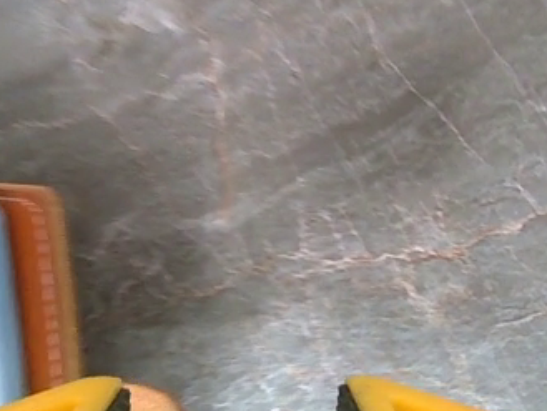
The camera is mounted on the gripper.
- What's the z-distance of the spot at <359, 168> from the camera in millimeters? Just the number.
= 151
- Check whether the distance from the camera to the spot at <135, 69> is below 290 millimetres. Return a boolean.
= true
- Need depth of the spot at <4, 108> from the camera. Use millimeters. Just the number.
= 164
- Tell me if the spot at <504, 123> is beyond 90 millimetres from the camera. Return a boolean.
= true
